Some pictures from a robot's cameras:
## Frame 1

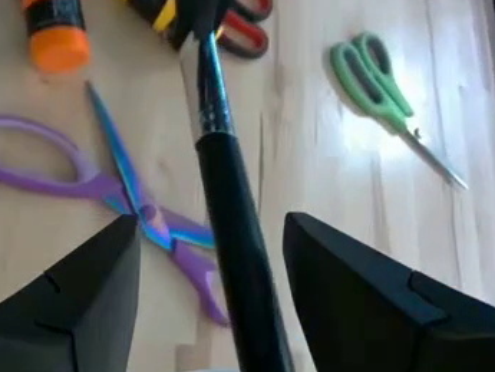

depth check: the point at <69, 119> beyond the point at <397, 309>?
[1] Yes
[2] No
1
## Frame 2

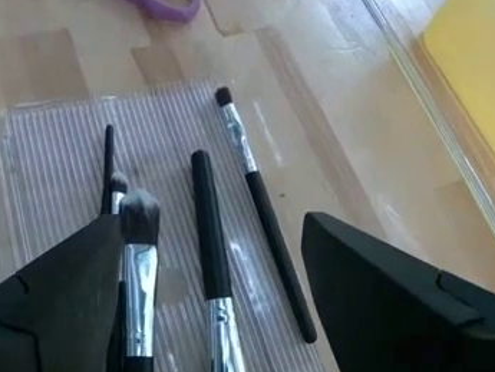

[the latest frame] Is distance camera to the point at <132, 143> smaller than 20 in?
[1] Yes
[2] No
1
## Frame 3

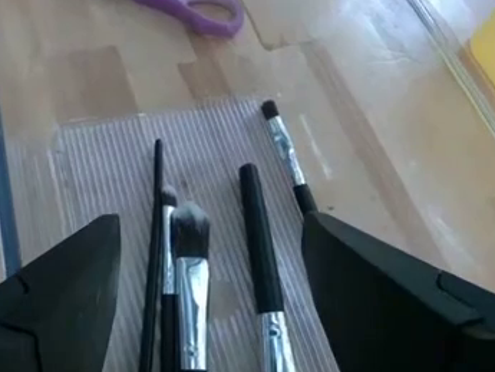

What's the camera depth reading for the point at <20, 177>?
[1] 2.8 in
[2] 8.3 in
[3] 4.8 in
2
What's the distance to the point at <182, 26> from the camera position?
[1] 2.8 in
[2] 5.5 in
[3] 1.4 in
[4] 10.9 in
4
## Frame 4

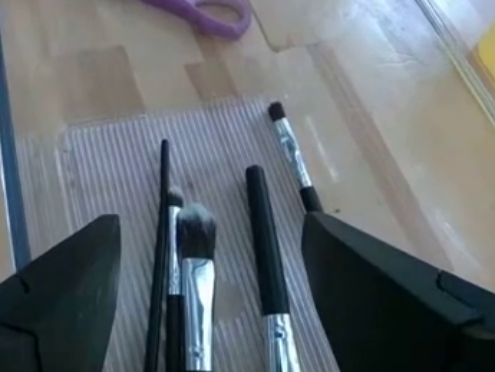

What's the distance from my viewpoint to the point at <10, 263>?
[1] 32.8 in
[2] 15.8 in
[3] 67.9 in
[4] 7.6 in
4
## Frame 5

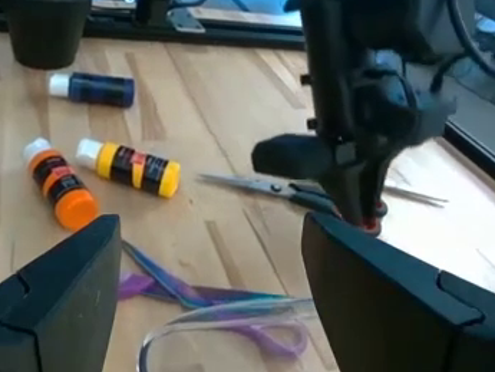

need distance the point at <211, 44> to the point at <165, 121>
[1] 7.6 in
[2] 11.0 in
2
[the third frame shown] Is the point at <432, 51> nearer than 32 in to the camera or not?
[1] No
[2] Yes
2
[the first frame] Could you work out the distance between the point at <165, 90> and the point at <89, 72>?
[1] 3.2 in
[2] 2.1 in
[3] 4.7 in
2
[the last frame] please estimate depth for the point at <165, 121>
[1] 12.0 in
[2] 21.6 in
2
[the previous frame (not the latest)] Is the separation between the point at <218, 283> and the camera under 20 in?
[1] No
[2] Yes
2
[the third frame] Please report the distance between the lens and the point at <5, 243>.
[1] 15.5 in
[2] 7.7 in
2
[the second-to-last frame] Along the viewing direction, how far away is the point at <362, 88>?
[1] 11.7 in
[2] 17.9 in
1
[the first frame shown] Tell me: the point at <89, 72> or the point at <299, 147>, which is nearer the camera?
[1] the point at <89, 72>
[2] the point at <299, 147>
1
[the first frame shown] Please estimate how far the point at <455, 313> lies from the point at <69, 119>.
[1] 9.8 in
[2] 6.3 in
1
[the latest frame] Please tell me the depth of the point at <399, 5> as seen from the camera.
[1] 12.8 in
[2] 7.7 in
1
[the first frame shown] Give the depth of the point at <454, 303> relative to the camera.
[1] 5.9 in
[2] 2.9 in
2
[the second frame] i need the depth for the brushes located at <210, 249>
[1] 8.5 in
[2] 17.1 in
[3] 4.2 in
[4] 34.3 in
1
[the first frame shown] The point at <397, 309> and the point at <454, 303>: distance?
0.3 in.
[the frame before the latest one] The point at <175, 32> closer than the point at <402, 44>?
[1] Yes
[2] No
1
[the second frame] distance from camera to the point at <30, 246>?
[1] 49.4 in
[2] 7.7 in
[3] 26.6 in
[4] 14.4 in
2
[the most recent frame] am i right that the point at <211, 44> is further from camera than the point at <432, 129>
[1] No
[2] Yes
2
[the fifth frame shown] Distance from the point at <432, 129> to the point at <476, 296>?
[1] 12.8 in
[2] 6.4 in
1
